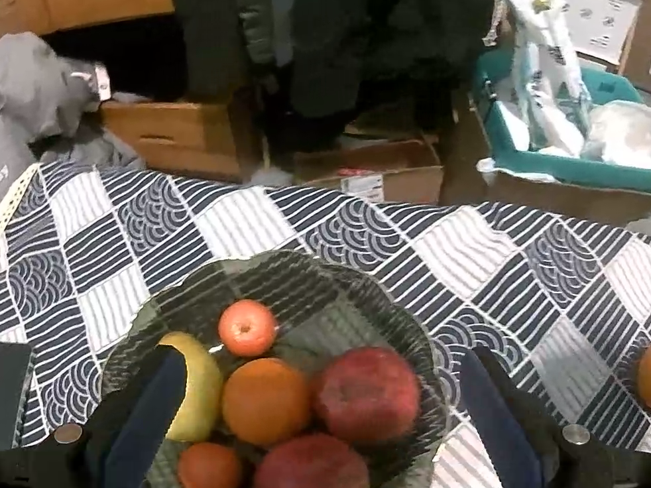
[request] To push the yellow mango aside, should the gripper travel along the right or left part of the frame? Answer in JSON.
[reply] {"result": "left"}
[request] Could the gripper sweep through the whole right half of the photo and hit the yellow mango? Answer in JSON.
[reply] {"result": "no"}
